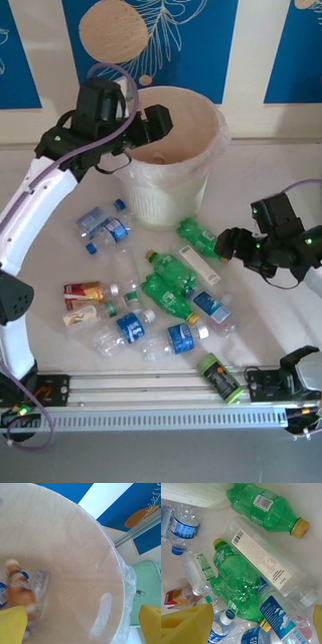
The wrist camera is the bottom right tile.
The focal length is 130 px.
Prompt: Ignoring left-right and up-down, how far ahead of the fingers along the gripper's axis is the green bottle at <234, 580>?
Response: 11.7 cm

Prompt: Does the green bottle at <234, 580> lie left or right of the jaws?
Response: left

